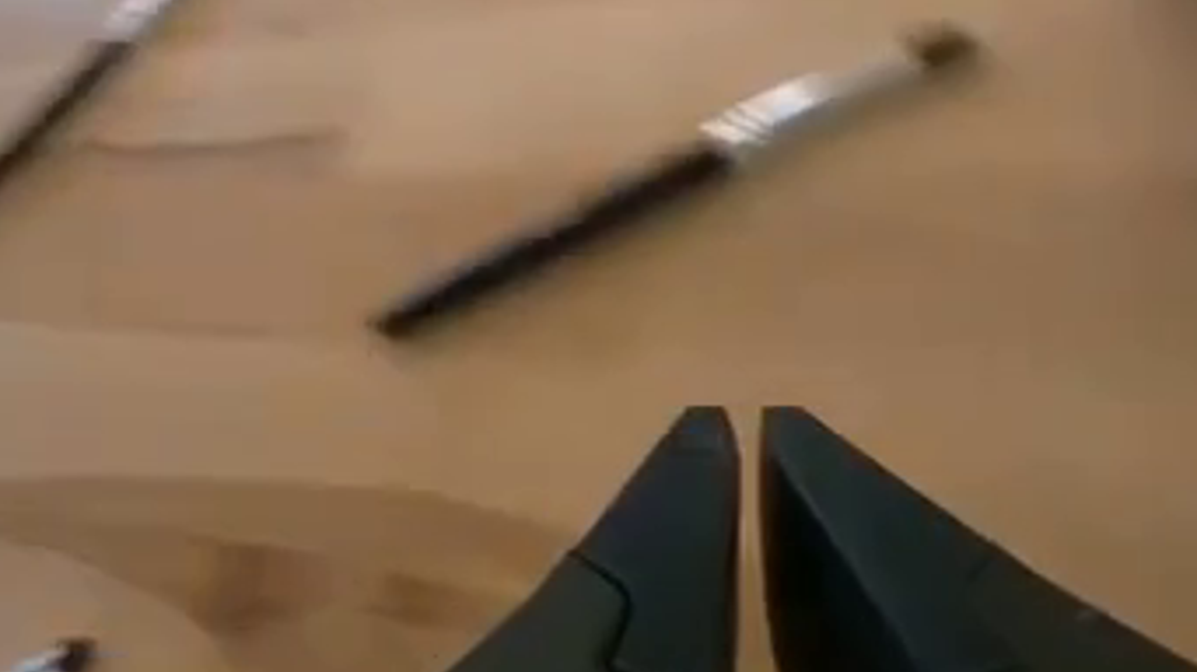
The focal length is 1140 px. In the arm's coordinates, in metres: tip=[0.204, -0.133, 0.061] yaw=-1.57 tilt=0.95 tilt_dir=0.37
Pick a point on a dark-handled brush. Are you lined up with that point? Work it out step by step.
Dark-handled brush: pixel (663, 194)
Going straight down, the gripper lands at: (956, 610)
Error right in the image ≈ -0.047 m
Error up in the image ≈ 0.084 m
Image right, in the arm's axes = (cos(yaw), sin(yaw)) = (cos(-1.57), sin(-1.57)) = (0.001, -1.000)
Image up, in the arm's axes = (-sin(yaw), cos(yaw)) = (1.000, 0.001)
Move = error right × image right + error up × image up = -0.047 × (0.001, -1.000) + 0.084 × (1.000, 0.001) = (0.084, 0.047) m
New position = tip + move = (0.204, -0.133) + (0.084, 0.047) = (0.288, -0.086) m
Length of the move = √(0.084² + 0.047²) = 0.096 m
Lined up (within 0.02 m)? 0.096 ≥ 0.02, so no
